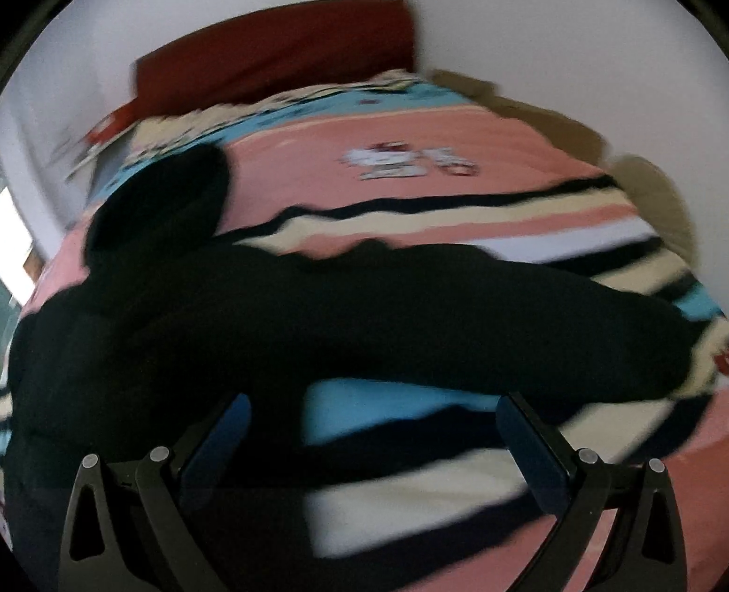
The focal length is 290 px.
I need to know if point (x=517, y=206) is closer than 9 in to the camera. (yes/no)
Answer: No
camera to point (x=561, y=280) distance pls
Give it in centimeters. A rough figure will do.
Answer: 23 cm
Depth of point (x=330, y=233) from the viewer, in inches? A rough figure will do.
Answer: 14 in
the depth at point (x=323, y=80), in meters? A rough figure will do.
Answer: 1.13 m
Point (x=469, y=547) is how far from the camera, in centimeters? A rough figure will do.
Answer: 12 cm
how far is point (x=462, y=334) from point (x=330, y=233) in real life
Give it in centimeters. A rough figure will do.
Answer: 23 cm
